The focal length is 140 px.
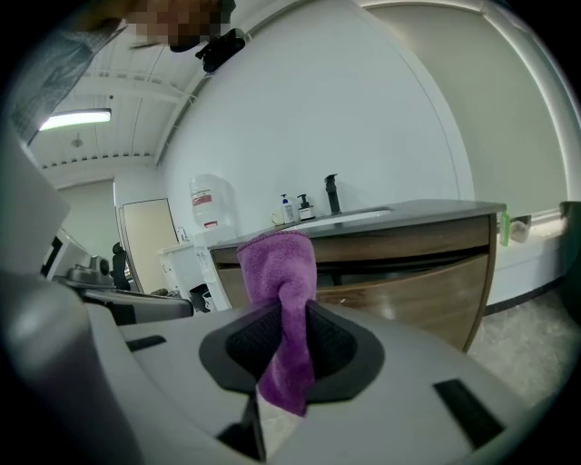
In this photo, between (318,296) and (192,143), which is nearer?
(318,296)

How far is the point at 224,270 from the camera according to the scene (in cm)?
45.7

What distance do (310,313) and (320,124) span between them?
0.829 meters

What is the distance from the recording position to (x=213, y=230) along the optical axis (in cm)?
96.3

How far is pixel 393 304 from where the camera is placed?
0.638ft

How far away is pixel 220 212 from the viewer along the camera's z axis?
3.508ft

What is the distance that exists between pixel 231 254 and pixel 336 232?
1.110ft

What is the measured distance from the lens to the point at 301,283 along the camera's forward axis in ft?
0.325

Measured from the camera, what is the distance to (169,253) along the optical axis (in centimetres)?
116.6

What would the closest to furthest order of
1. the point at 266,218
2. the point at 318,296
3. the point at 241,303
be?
the point at 318,296
the point at 241,303
the point at 266,218

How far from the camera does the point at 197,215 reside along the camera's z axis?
3.209ft

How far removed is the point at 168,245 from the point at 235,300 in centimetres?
260.0

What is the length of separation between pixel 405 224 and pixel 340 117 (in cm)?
68.9

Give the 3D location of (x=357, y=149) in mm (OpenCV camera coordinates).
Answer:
(307, -397, 566)

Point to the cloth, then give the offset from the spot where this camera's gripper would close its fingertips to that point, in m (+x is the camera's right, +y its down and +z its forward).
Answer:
[286, 310], offset (0.002, 0.006, -0.012)

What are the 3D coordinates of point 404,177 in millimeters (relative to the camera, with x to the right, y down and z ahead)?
(501, -246, 495)

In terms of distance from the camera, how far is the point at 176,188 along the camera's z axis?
68.33 inches

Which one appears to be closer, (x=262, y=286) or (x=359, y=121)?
(x=262, y=286)
